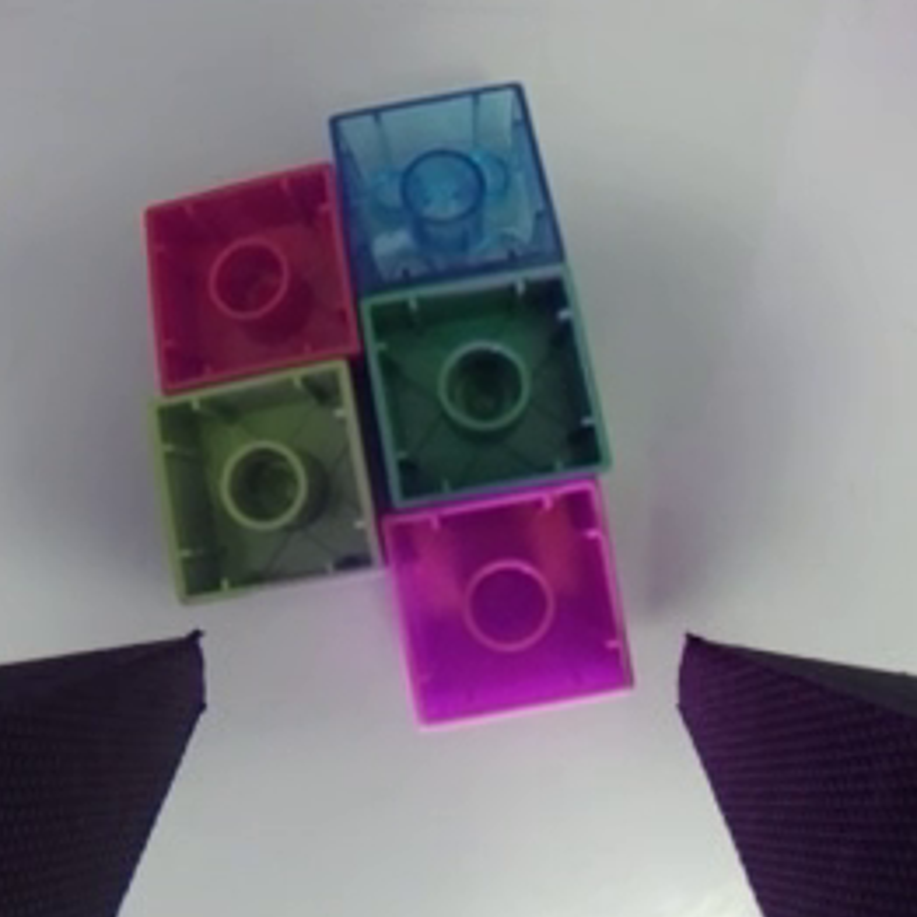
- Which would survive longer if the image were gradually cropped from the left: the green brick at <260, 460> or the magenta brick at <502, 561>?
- the magenta brick
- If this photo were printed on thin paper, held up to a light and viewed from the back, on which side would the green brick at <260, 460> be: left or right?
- right
